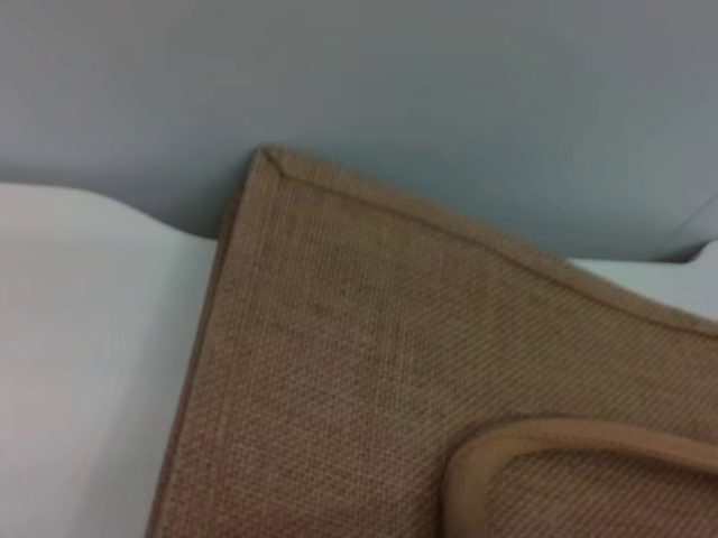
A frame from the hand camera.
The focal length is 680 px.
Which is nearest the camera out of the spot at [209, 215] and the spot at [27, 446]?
The spot at [27, 446].
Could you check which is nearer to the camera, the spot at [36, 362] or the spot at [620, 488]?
The spot at [36, 362].
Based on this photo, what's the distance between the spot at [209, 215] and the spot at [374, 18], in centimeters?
14.4 cm.
